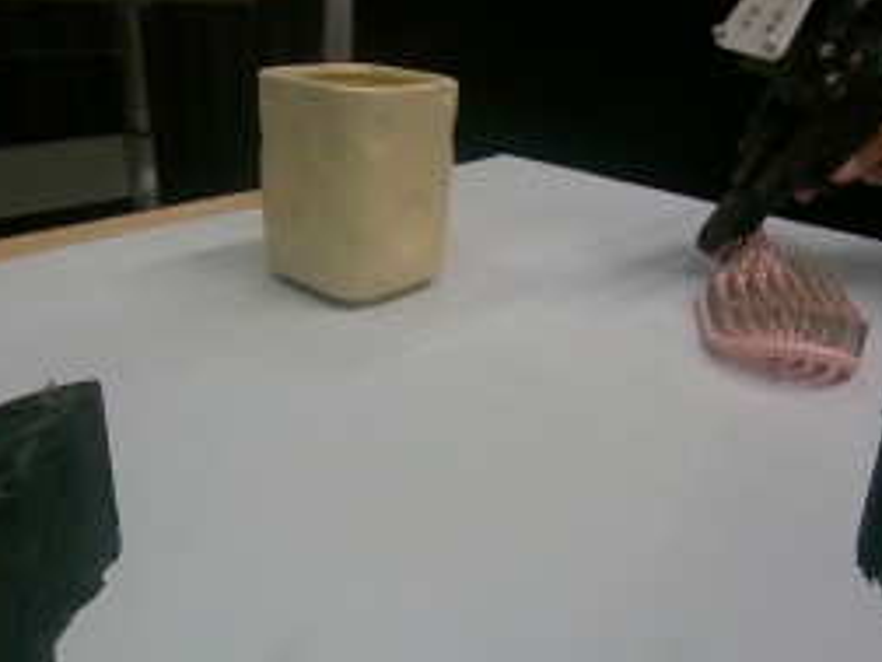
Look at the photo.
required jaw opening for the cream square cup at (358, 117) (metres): 0.097
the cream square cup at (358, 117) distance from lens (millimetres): 351
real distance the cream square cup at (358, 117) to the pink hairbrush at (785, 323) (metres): 0.222
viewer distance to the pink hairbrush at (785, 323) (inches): 14.0
